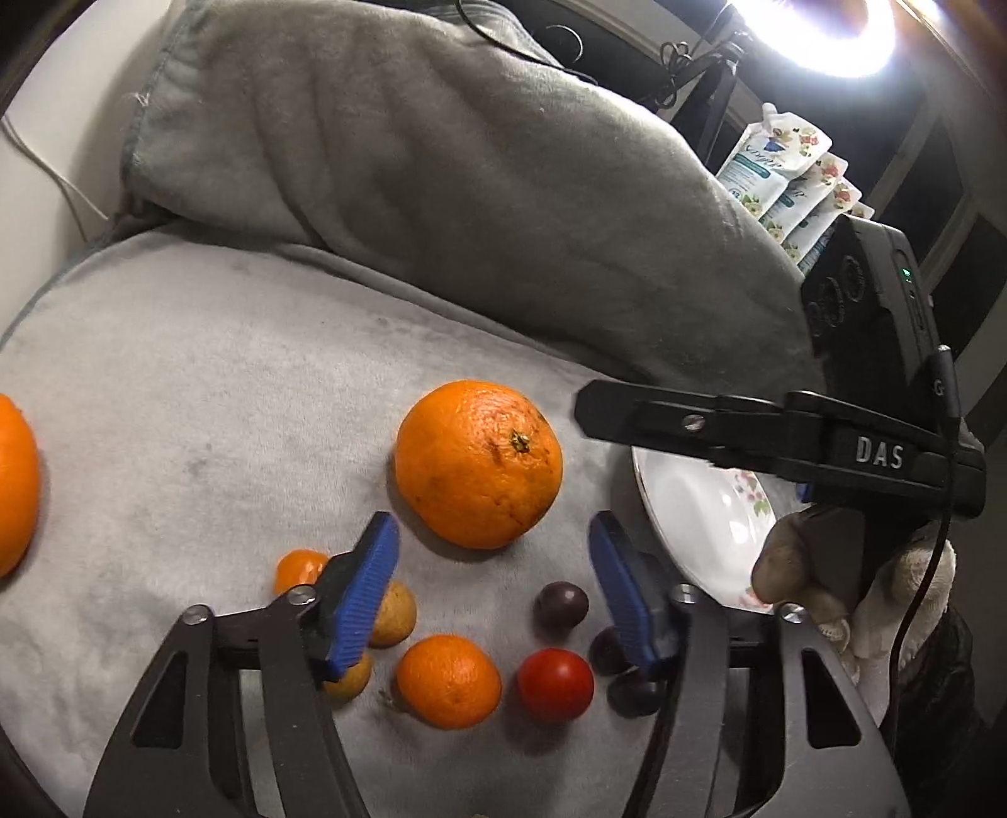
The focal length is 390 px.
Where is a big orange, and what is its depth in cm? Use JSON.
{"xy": [479, 463], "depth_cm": 13.8}
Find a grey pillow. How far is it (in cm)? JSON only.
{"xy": [441, 177], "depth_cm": 20.4}
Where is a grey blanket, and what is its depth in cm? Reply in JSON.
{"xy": [189, 409], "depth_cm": 13.7}
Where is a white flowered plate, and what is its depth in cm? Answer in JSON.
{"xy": [705, 523], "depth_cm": 25.3}
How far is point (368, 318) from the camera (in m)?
0.23
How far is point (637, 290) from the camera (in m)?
0.27
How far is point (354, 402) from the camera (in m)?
0.19
